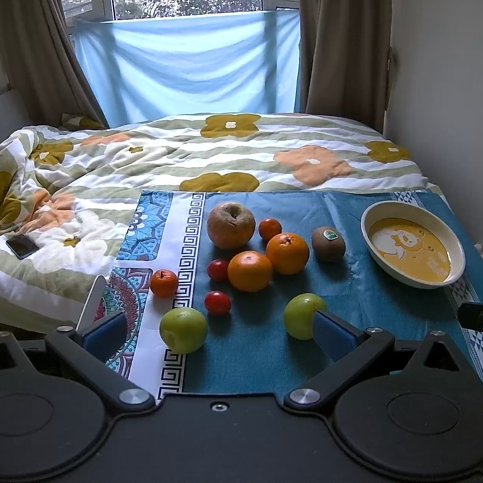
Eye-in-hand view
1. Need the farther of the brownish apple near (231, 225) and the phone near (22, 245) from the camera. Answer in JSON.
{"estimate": "phone"}
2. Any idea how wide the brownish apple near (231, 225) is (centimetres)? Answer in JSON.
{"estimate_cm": 7.0}
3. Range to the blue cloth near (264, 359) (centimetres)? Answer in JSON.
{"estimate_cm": 31.1}
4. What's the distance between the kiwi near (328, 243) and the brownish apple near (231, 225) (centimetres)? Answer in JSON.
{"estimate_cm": 14.2}
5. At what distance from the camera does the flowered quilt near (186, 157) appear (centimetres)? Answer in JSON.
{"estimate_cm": 109.3}
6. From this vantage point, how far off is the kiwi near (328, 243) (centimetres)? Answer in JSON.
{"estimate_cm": 39.4}
